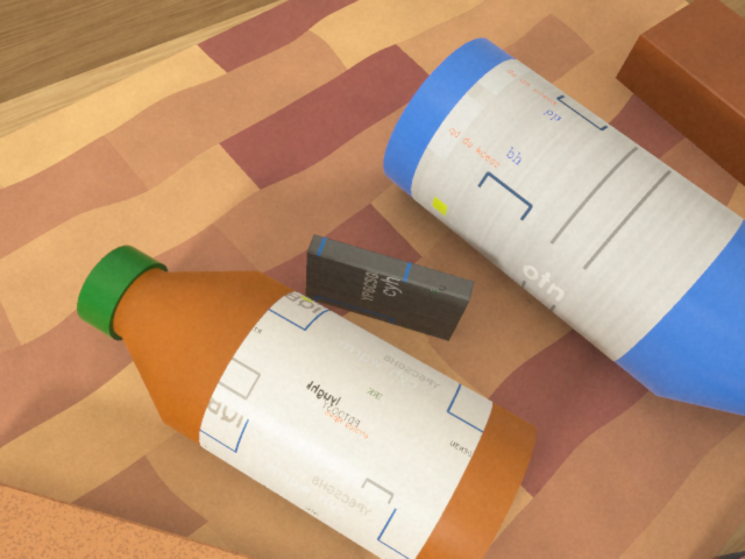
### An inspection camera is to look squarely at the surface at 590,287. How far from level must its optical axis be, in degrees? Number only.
23

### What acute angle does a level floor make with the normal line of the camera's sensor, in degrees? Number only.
62

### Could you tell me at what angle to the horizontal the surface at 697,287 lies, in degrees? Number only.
30

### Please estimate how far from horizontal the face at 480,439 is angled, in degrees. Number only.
16

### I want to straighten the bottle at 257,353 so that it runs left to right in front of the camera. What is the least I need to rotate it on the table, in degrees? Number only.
29

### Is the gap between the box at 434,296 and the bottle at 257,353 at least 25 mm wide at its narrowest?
No

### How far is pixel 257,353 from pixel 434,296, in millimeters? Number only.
71

